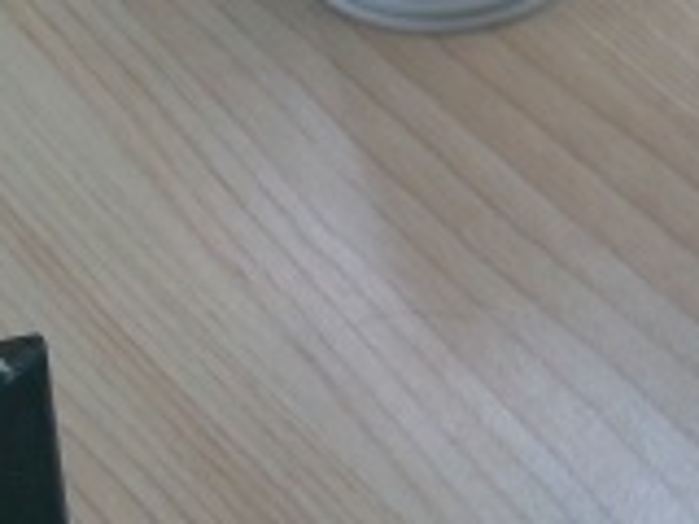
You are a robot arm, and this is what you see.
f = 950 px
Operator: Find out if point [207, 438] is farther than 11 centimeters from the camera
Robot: yep
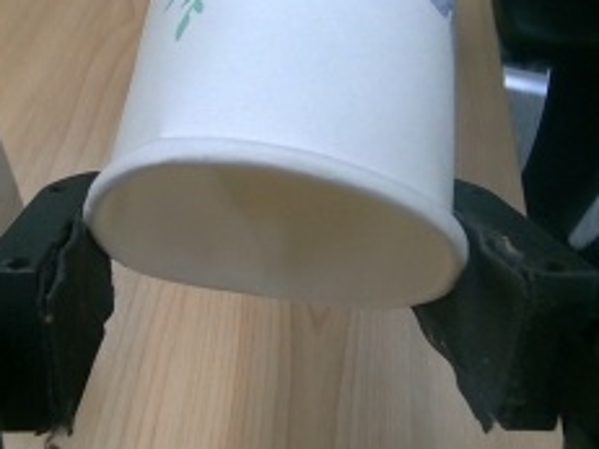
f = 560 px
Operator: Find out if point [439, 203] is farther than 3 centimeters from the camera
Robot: yep
